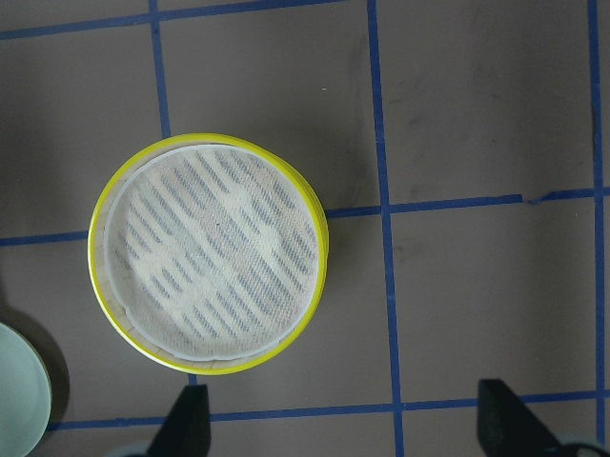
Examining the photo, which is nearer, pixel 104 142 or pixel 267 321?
pixel 267 321

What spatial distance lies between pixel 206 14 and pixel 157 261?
277 millimetres

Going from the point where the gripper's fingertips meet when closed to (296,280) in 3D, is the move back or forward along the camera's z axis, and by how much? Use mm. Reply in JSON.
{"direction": "forward", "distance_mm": 266}

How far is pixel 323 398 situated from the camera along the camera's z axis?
0.530 m

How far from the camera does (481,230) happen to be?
0.499 metres

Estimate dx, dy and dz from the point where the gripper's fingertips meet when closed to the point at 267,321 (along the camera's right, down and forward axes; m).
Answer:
(-0.053, 0.034, 0.274)

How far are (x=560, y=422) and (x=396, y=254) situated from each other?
28.3 cm

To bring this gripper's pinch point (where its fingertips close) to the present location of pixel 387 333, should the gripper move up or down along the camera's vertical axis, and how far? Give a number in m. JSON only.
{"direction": "down", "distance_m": 0.067}

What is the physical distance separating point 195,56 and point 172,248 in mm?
222

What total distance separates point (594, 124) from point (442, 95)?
169mm

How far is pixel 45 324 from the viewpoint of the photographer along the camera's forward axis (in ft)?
1.756

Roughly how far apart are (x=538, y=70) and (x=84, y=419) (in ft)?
2.214

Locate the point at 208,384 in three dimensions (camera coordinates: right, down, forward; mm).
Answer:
(-124, 193, 534)

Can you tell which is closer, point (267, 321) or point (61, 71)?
point (267, 321)

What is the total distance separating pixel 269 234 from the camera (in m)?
0.423

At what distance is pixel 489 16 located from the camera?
47.4cm

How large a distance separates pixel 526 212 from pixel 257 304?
315mm

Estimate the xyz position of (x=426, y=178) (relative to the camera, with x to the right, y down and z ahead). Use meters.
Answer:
(0.130, -0.053, 0.496)

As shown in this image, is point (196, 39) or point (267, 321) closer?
point (267, 321)

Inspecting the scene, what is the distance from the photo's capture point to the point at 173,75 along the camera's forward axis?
0.496 m

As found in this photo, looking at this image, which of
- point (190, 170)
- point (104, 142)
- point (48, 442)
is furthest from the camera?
point (48, 442)

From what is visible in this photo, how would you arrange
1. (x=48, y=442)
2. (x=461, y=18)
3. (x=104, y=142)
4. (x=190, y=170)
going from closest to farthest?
1. (x=190, y=170)
2. (x=461, y=18)
3. (x=104, y=142)
4. (x=48, y=442)

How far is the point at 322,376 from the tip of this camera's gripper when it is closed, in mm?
386

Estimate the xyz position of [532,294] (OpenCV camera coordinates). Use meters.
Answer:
(0.254, 0.079, 0.505)

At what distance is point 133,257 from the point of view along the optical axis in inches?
16.94

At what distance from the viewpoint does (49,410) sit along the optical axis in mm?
518

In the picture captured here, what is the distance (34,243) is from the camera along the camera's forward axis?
1.722 ft
